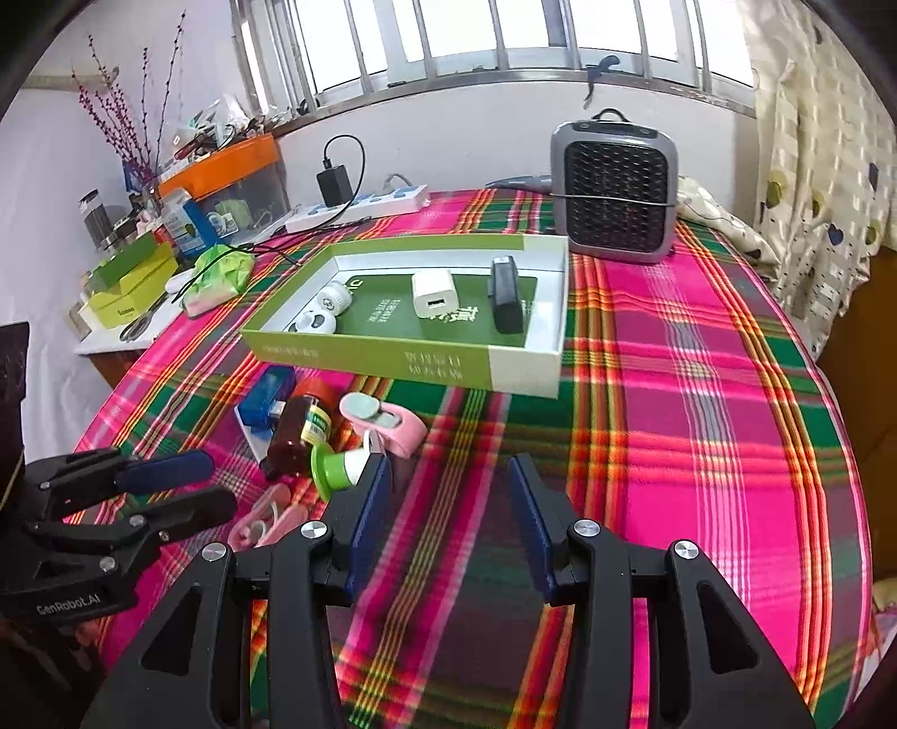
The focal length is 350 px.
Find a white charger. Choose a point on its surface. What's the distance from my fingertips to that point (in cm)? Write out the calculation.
Where the fingertips would meet: pixel (448, 471), depth ≈ 12.9 cm
White charger: pixel (434, 294), depth ≈ 25.0 cm
Forward = object depth − fingertip depth = 25.0 − 12.9 = 12.1 cm
Right of the fingertips ≈ -0.9 cm
Down from the fingertips ≈ -9.7 cm
Distance = √(forward² + right² + down²) = √(12.1² + (-0.9)² + (-9.7)²) = 15.5 cm
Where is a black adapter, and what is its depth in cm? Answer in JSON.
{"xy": [334, 186], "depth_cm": 48.2}
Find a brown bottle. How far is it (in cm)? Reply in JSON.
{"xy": [300, 429], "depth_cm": 16.4}
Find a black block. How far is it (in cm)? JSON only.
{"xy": [507, 303], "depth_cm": 21.6}
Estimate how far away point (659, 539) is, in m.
0.121
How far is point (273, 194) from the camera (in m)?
0.645
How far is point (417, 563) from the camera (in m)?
0.138
